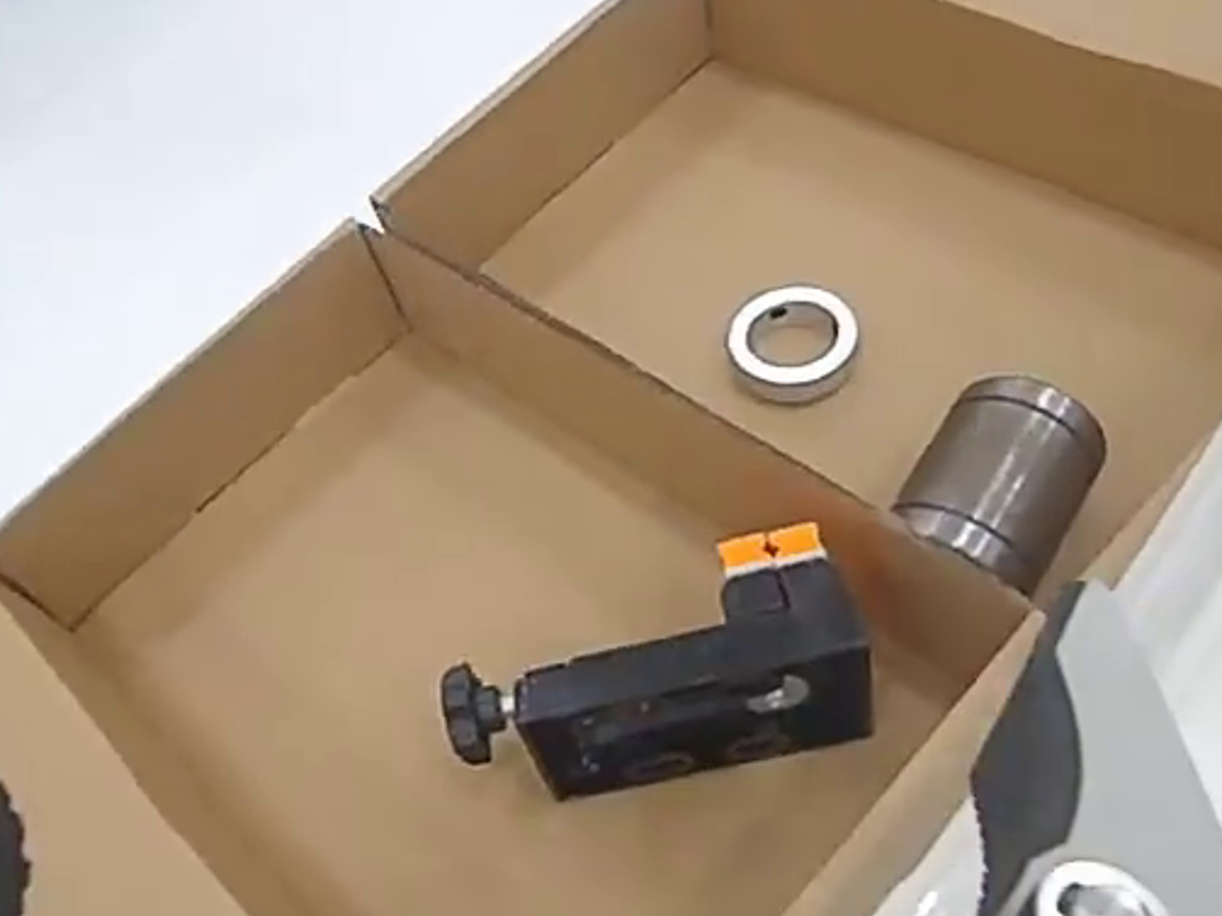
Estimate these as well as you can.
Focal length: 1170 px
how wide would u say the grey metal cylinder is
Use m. 0.048 metres
